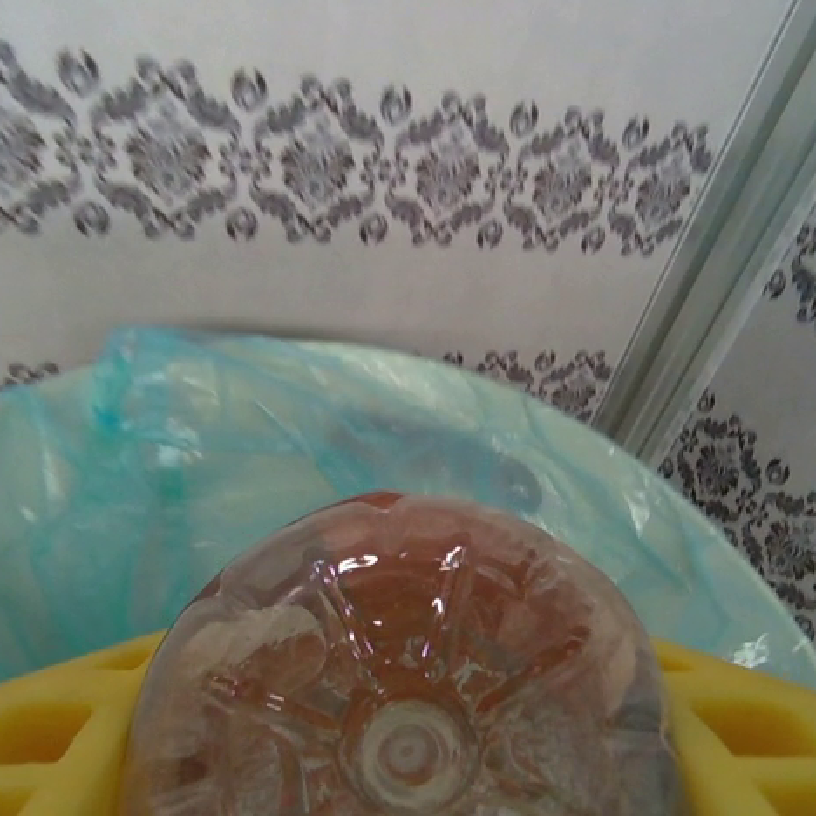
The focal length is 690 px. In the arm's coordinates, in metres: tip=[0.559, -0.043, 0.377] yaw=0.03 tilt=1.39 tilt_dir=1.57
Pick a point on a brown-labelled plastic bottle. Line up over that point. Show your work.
Brown-labelled plastic bottle: at (401, 668)
Spot straight below the gripper: (397, 664)
Offset right in the picture ≈ -0.005 m
Offset up in the picture ≈ -0.017 m
Picture right, in the arm's axes = (cos(yaw), sin(yaw)) = (cos(0.03), sin(0.03)) = (1.000, 0.030)
Picture up, in the arm's axes = (-sin(yaw), cos(yaw)) = (-0.030, 1.000)
Move = offset right × picture right + offset up × picture up = -0.005 × (1.000, 0.030) + (-0.017) × (-0.030, 1.000) = (-0.004, -0.017) m
Target = tip + move = (0.559, -0.043) + (-0.004, -0.017) = (0.555, -0.060) m
Length of the move = √((-0.004)² + (-0.017)²) = 0.017 m
Lined up to begin with (within 0.02 m)? 0.017 < 0.02, so yes
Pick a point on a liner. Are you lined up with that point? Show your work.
Liner: at (168, 476)
Spot straight below the gripper: (397, 664)
Offset right in the picture ≈ -0.064 m
Offset up in the picture ≈ 0.123 m
Picture right, in the arm's axes = (cos(yaw), sin(yaw)) = (cos(0.03), sin(0.03)) = (1.000, 0.030)
Picture up, in the arm's axes = (-sin(yaw), cos(yaw)) = (-0.030, 1.000)
Move = offset right × picture right + offset up × picture up = -0.064 × (1.000, 0.030) + 0.123 × (-0.030, 1.000) = (-0.068, 0.121) m
Target = tip + move = (0.559, -0.043) + (-0.068, 0.121) = (0.491, 0.078) m
Length of the move = √((-0.068)² + 0.121²) = 0.139 m
Lined up (within 0.02 m)? 0.139 ≥ 0.02, so no
